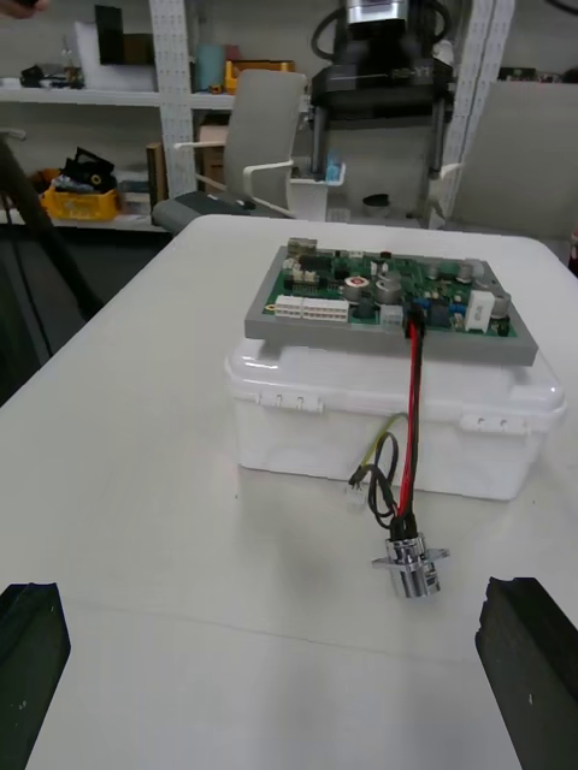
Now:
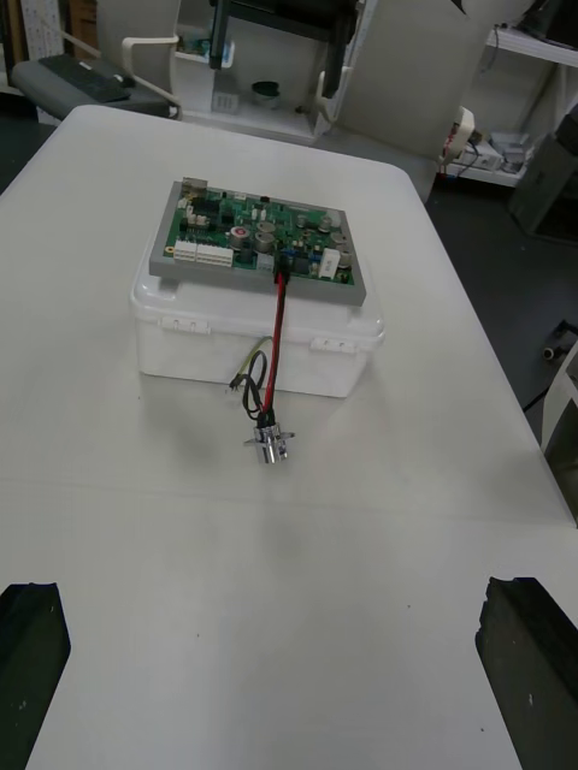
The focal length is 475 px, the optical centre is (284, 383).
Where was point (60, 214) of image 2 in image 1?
[171, 306]
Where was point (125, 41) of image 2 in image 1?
[246, 170]
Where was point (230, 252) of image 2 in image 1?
[345, 304]
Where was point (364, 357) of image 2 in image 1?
[538, 441]
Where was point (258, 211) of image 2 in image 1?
[378, 265]
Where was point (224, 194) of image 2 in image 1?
[337, 253]
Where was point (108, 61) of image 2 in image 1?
[233, 192]
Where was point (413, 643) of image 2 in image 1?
out of view
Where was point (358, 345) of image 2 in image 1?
[529, 423]
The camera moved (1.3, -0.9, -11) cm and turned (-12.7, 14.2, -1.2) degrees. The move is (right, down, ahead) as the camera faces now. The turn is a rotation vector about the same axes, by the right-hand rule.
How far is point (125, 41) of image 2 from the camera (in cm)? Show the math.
Same point in image 1: (246, 170)
Lens distortion: too large to triangulate
Depth by eye: about 141.4 cm
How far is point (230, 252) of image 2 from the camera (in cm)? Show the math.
Same point in image 1: (345, 304)
Lens distortion: small
Corrected for the turn = (345, 304) rotated by (12.7, -14.2, 1.2) degrees = (229, 190)
Parallax in y = 190 - 252 = -62 px
Pixels from centre = 190 - 383 = -193 px
Depth = (focal length * move down - pixels from centre * move ahead) / parallax = (475 * (-0.9) - (-193) * (-11)) / (-62) = (-427.5 - 2123) / (-62) = -2550.5 / (-62) = 41.1 cm
